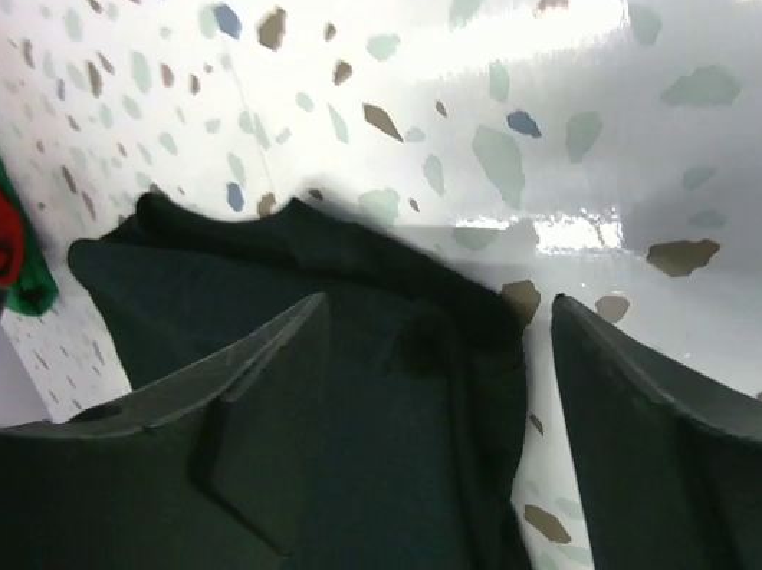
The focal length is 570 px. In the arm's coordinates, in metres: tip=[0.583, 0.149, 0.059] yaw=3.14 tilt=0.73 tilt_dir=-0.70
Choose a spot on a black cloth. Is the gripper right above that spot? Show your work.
Black cloth: at (424, 394)
Going straight down, the gripper lands at: (517, 243)
Offset right in the picture ≈ -0.017 m
Offset up in the picture ≈ -0.050 m
Picture right, in the arm's axes = (cos(yaw), sin(yaw)) = (cos(3.14), sin(3.14)) = (-1.000, 0.002)
Picture up, in the arm's axes = (-sin(yaw), cos(yaw)) = (-0.002, -1.000)
Move = offset right × picture right + offset up × picture up = -0.017 × (-1.000, 0.002) + (-0.050) × (-0.002, -1.000) = (0.017, 0.050) m
New position = tip + move = (0.583, 0.149) + (0.017, 0.050) = (0.600, 0.199) m
Distance to move = √(0.017² + 0.050²) = 0.053 m
Lined up (within 0.02 m)? 0.053 ≥ 0.02, so no
